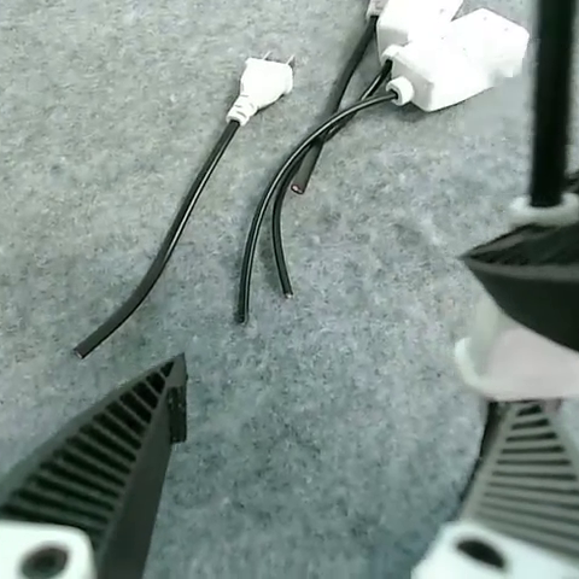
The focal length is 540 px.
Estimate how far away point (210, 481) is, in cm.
18.2
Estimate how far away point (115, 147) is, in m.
0.265
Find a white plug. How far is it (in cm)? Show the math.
Pixel: (439, 71)
Edges: (391, 88), (526, 32)
Span in the image = √((526 - 391)² + (88 - 32)²) = 146 px
Physical span ≈ 5.7 cm
Distance from the camera = focal length · physical span / span in the image = 540 · 5.7 / 146 = 21.1 cm
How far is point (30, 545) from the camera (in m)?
0.072
